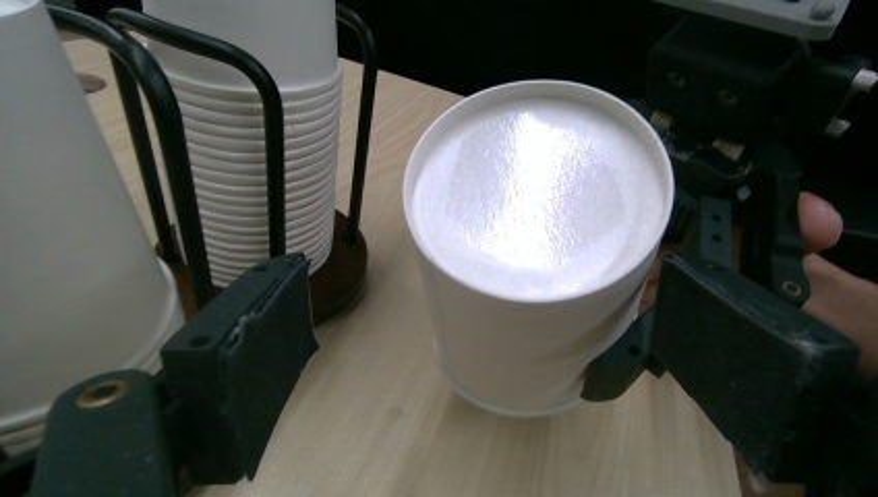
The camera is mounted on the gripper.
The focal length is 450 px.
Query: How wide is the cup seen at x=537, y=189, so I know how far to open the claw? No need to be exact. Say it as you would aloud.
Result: forty-five millimetres
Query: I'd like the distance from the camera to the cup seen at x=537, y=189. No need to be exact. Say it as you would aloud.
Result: ninety-three millimetres
